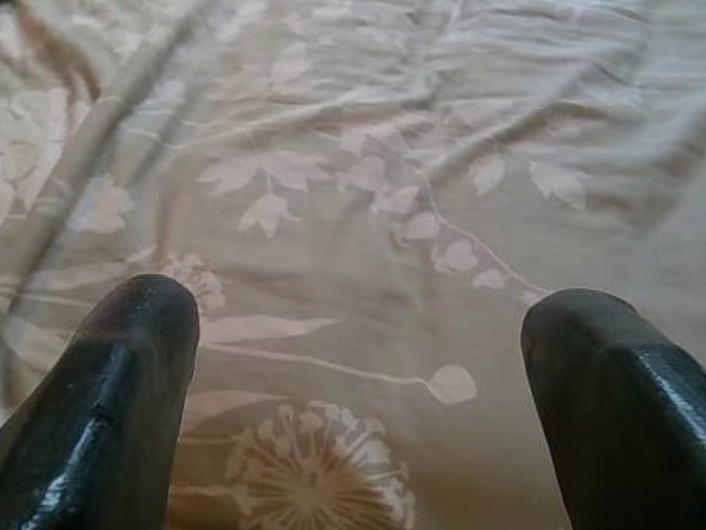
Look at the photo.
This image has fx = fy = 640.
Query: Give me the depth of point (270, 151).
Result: approximately 38.3 centimeters
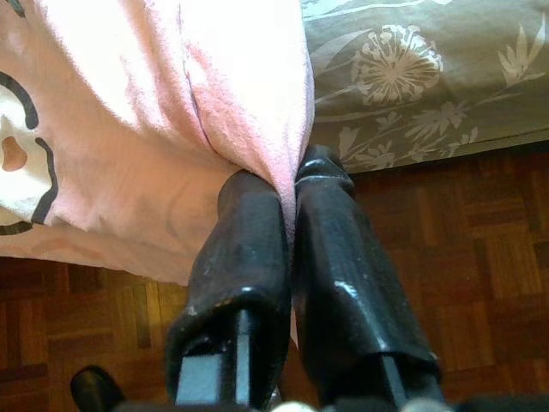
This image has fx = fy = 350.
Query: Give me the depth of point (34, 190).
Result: approximately 25.3 centimeters
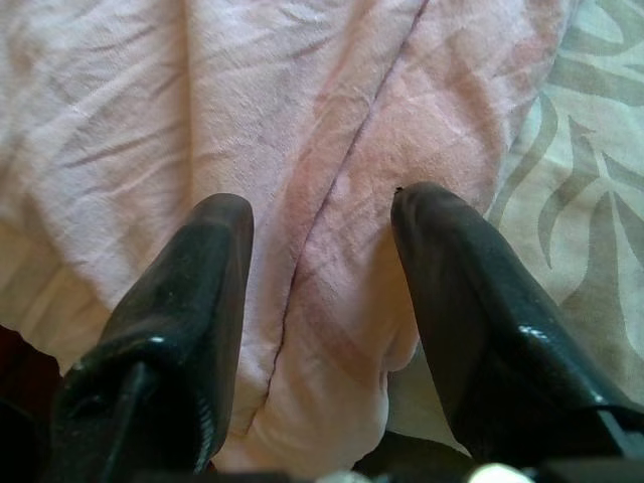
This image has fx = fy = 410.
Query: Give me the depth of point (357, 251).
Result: approximately 10.5 centimeters
